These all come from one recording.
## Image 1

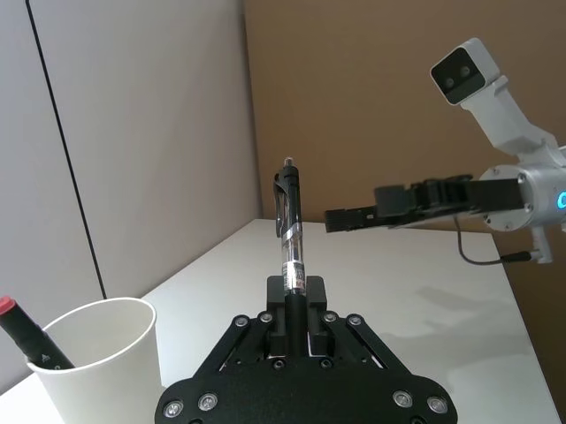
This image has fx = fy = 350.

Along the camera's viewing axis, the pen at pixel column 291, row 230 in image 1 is 177 mm out.
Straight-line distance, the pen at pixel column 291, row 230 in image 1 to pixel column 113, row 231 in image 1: 389 mm.
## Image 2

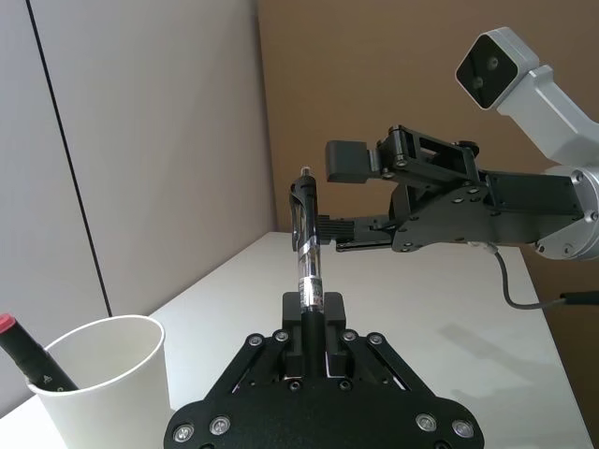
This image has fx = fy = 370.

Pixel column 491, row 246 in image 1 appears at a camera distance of 642 mm.
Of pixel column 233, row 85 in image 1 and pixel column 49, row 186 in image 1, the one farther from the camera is pixel column 233, row 85 in image 1.
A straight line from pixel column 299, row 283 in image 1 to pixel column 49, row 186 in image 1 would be 367 mm long.
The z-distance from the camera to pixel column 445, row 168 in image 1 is 663 mm.
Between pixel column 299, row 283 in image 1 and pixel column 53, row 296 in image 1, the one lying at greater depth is pixel column 53, row 296 in image 1.
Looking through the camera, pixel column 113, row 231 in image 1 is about 483 mm away.
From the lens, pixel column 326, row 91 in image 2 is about 721 mm away.
